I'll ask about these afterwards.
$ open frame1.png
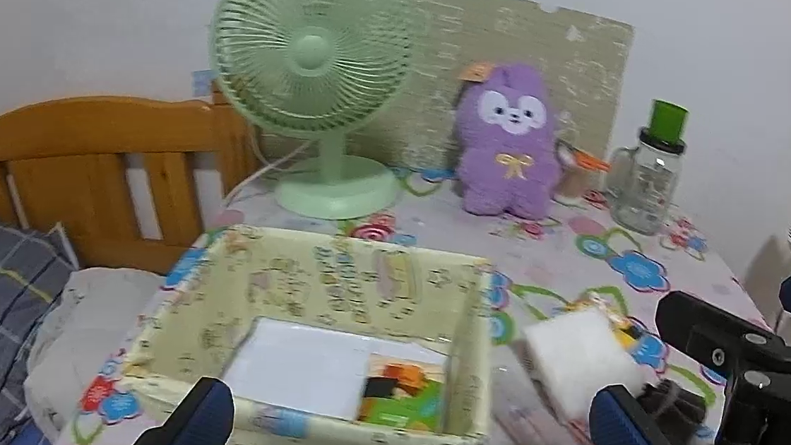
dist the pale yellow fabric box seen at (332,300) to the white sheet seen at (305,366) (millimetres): 52
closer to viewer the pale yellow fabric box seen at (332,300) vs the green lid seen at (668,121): pale yellow fabric box
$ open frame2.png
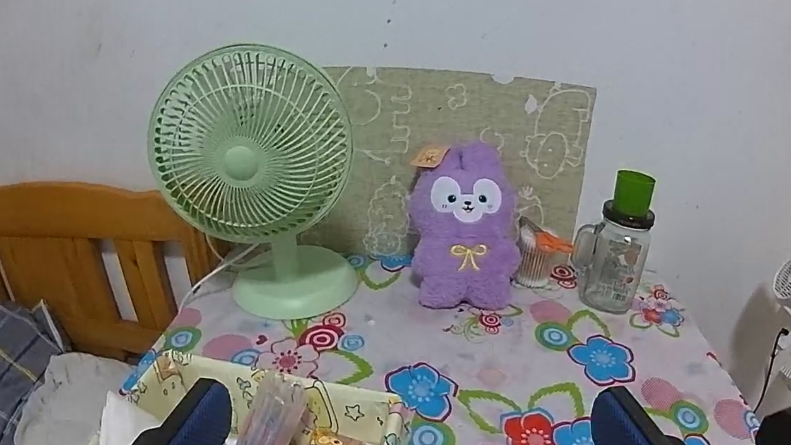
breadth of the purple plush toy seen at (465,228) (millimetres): 123
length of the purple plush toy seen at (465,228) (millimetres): 205
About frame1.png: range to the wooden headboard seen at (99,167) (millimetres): 634
